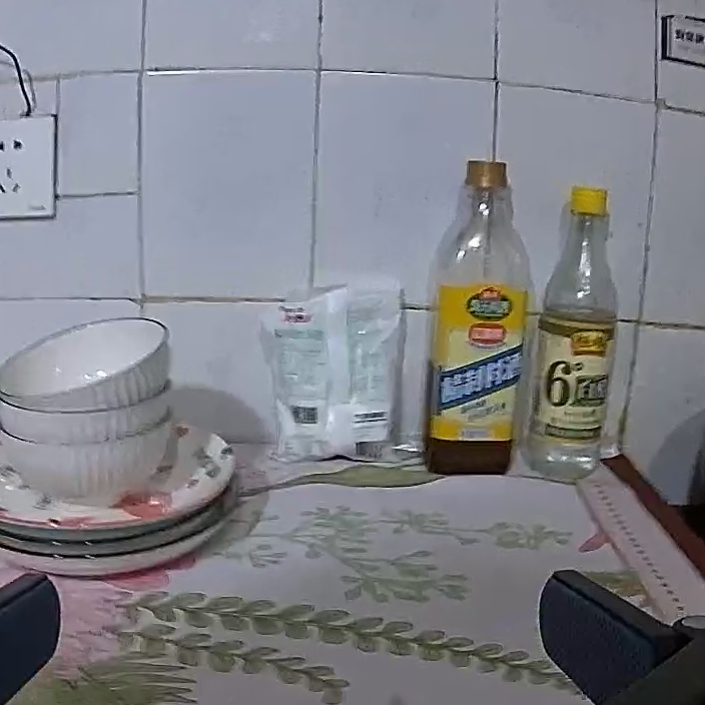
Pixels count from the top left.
In the image, is the wall socket up or down from the white packet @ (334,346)? Up.
Which direction, right or left, gets the wall socket over to the white packet? Right.
Given a maximum jaw aperture of 5 cm, is the white packet too wide to be grasped between the jaws? Yes.
